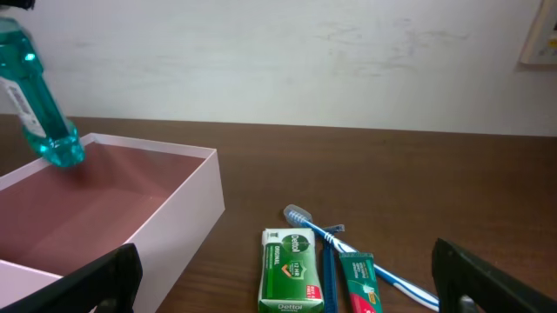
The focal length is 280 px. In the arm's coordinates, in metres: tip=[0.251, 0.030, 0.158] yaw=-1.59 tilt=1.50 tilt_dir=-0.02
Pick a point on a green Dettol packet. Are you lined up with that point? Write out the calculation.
Green Dettol packet: at (291, 294)
Where the gripper would land, going straight down: below the picture
Offset right in the picture ≈ 0.009 m
Offset up in the picture ≈ 0.085 m
Picture right, in the arm's axes = (cos(yaw), sin(yaw)) = (cos(-1.59), sin(-1.59)) = (-0.019, -1.000)
Picture up, in the arm's axes = (-sin(yaw), cos(yaw)) = (1.000, -0.019)
Move = offset right × picture right + offset up × picture up = 0.009 × (-0.019, -1.000) + 0.085 × (1.000, -0.019) = (0.085, -0.011) m
Goal = tip + move = (0.251, 0.030) + (0.085, -0.011) = (0.336, 0.019) m
Length of the move = √(0.085² + (-0.011)²) = 0.086 m
Lined up (within 0.02 m)? 0.086 ≥ 0.02, so no
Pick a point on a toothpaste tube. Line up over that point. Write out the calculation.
Toothpaste tube: at (357, 261)
Where the gripper would land, going straight down: below the picture
Offset right in the picture ≈ 0.078 m
Offset up in the picture ≈ 0.130 m
Picture right, in the arm's axes = (cos(yaw), sin(yaw)) = (cos(-1.59), sin(-1.59)) = (-0.019, -1.000)
Picture up, in the arm's axes = (-sin(yaw), cos(yaw)) = (1.000, -0.019)
Move = offset right × picture right + offset up × picture up = 0.078 × (-0.019, -1.000) + 0.130 × (1.000, -0.019) = (0.129, -0.080) m
Goal = tip + move = (0.251, 0.030) + (0.129, -0.080) = (0.380, -0.050) m
Length of the move = √(0.129² + (-0.080)²) = 0.152 m
Lined up before the move (within 0.02 m)? 0.152 ≥ 0.02, so no
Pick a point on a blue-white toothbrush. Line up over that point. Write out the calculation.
Blue-white toothbrush: at (298, 217)
Where the gripper would land, going straight down: below the picture
Offset right in the picture ≈ 0.023 m
Offset up in the picture ≈ 0.190 m
Picture right, in the arm's axes = (cos(yaw), sin(yaw)) = (cos(-1.59), sin(-1.59)) = (-0.019, -1.000)
Picture up, in the arm's axes = (-sin(yaw), cos(yaw)) = (1.000, -0.019)
Move = offset right × picture right + offset up × picture up = 0.023 × (-0.019, -1.000) + 0.190 × (1.000, -0.019) = (0.190, -0.027) m
Goal = tip + move = (0.251, 0.030) + (0.190, -0.027) = (0.441, 0.003) m
Length of the move = √(0.190² + (-0.027)²) = 0.192 m
Lined up before the move (within 0.02 m)? 0.192 ≥ 0.02, so no
